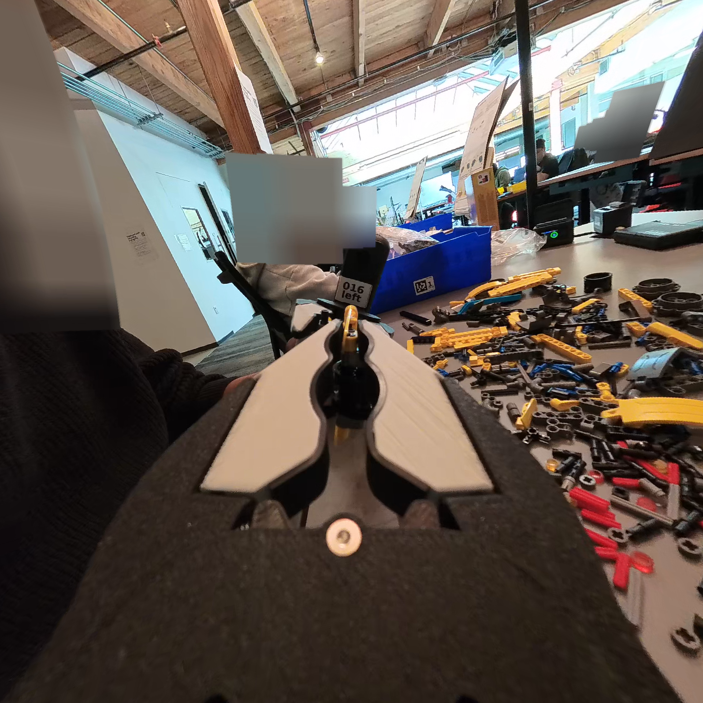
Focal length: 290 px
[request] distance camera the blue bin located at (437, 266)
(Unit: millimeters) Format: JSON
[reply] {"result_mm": 586}
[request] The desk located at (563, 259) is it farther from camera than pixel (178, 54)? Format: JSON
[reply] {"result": false}
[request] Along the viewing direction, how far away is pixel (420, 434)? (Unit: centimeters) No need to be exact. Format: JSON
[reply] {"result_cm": 8}
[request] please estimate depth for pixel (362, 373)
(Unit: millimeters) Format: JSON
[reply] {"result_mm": 140}
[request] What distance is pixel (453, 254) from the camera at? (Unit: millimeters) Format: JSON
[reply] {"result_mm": 575}
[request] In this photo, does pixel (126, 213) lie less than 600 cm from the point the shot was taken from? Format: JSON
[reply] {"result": true}
